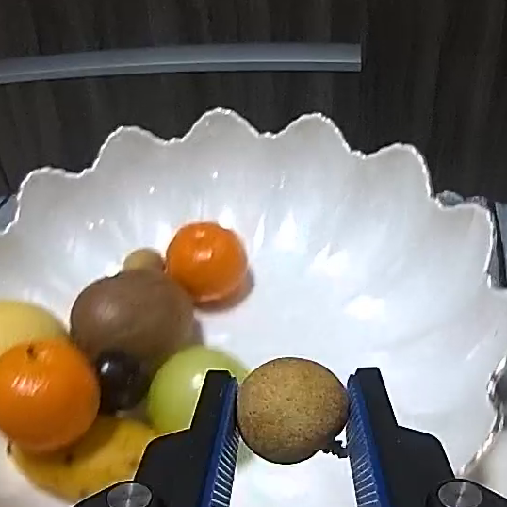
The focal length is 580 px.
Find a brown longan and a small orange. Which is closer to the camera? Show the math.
Brown longan: pixel (291, 408), depth ≈ 11.0 cm
Small orange: pixel (207, 260), depth ≈ 31.0 cm
Depths: 11.0 < 31.0
Closer to the camera: brown longan
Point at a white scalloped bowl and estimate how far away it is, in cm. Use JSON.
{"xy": [358, 245], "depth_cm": 33.4}
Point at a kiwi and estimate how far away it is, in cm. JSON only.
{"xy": [131, 316], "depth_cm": 26.5}
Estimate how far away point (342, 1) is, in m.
0.682
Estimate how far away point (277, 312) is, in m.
0.328
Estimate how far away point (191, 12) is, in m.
0.710
